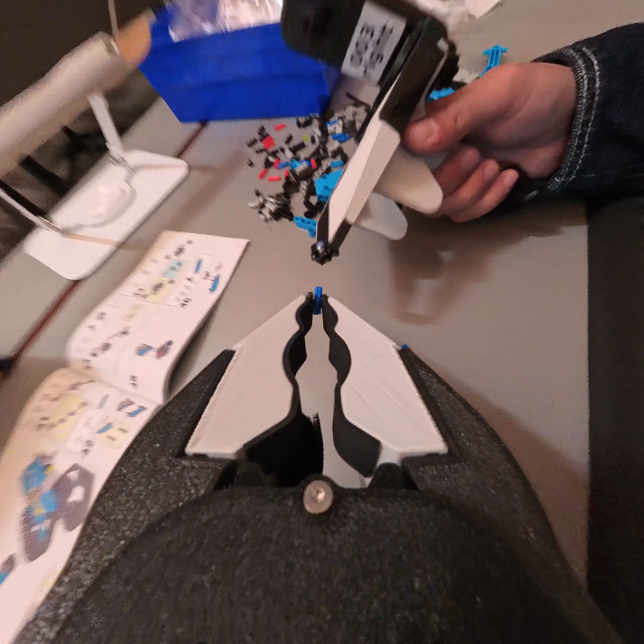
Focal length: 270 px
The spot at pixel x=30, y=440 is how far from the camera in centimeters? about 23.5 centimetres
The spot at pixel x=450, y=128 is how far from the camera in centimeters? about 15.1 centimetres
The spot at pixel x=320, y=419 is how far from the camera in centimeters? about 19.9 centimetres
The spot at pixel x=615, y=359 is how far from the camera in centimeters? about 16.3 centimetres
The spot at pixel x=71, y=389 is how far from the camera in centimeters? about 24.7 centimetres
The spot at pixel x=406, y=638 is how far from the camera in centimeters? about 3.7 centimetres
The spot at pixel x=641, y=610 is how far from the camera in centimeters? about 11.7 centimetres
